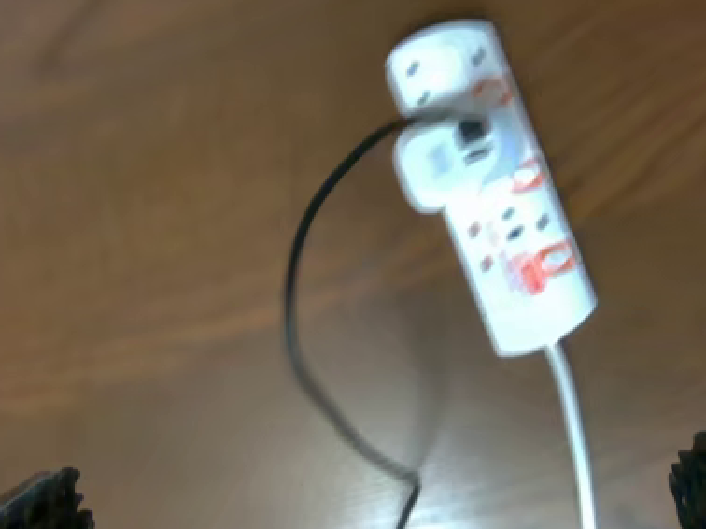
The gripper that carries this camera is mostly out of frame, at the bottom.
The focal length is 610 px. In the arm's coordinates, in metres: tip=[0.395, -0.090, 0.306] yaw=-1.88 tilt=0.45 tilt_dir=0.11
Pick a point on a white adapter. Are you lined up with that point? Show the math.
White adapter: at (471, 171)
Going straight down, the gripper lands at: (450, 323)
Offset right in the image ~ 0.014 m
Offset up in the image ~ 0.091 m
Image right, in the arm's axes = (cos(yaw), sin(yaw)) = (cos(-1.88), sin(-1.88)) = (-0.304, -0.953)
Image up, in the arm's axes = (-sin(yaw), cos(yaw)) = (0.953, -0.304)
Move = offset right * image right + offset up * image up = 0.014 * (-0.304, -0.953) + 0.091 * (0.953, -0.304) = (0.082, -0.041) m
New position = tip + move = (0.395, -0.090) + (0.082, -0.041) = (0.477, -0.131) m
Length of the move = sqrt(0.082**2 + (-0.041)**2) = 0.092 m
Lined up (within 0.02 m)? 0.092 >= 0.02, so no
